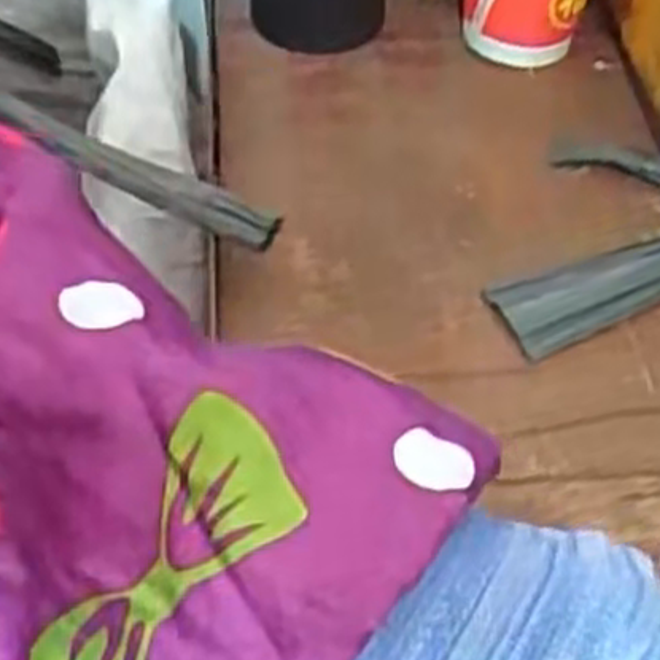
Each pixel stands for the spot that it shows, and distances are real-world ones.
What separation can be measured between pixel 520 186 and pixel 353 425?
11.34 inches

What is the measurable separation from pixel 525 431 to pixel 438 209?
116 millimetres

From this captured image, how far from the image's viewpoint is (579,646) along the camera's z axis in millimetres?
205

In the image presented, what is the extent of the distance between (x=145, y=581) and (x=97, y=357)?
0.044 metres

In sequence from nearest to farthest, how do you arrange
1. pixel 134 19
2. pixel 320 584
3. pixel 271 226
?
1. pixel 320 584
2. pixel 271 226
3. pixel 134 19

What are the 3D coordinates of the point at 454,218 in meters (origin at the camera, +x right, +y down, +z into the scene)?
(0.050, -0.045, 0.473)

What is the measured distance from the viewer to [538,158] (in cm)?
51.2

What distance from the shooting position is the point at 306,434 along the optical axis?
0.225 meters

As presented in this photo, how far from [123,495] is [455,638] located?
6.7 centimetres

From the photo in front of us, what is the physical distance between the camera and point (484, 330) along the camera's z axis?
1.427 feet

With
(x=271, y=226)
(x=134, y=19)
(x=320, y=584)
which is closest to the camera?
(x=320, y=584)

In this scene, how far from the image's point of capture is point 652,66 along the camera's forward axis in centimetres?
54.3

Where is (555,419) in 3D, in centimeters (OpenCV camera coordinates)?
(7.9, 3.1, 40.5)

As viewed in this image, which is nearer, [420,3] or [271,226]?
[271,226]

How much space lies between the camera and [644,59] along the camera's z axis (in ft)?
1.806

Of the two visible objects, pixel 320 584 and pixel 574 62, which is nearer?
pixel 320 584

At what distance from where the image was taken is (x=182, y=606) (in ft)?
0.701

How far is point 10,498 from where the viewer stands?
0.766ft

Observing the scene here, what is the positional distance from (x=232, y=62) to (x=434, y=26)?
0.102 m

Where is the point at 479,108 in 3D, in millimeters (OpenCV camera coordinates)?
(69, -101, 533)

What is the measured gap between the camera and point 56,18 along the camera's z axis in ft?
1.959

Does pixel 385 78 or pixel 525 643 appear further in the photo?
pixel 385 78

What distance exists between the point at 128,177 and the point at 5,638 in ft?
0.847
